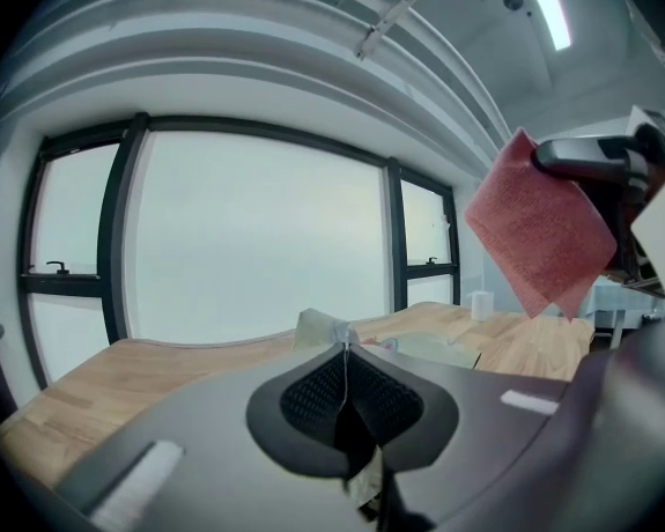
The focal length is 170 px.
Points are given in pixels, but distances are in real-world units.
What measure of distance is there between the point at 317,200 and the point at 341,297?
0.610 m

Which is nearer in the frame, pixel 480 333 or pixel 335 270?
pixel 480 333

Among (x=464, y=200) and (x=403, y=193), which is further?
(x=464, y=200)

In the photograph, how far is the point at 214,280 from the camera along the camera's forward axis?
774 millimetres

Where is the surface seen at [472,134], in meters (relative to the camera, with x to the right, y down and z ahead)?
(1.113, -1.057, 0.939)

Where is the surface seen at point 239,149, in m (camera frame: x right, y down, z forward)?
(-0.524, -0.637, 0.802)

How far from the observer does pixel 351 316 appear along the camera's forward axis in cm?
109.7

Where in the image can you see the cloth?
[541,235]

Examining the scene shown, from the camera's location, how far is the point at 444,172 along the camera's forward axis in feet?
4.107

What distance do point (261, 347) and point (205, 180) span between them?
85.0 cm

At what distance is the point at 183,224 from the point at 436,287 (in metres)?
1.853

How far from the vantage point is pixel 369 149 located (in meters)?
1.044

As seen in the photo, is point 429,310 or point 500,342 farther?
point 429,310

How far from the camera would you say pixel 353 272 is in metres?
1.105

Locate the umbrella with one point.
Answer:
(319, 329)

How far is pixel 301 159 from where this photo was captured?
95.4 cm

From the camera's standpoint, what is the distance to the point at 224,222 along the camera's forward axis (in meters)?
0.793

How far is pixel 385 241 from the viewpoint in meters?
1.213

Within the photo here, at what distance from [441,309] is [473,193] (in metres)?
1.374
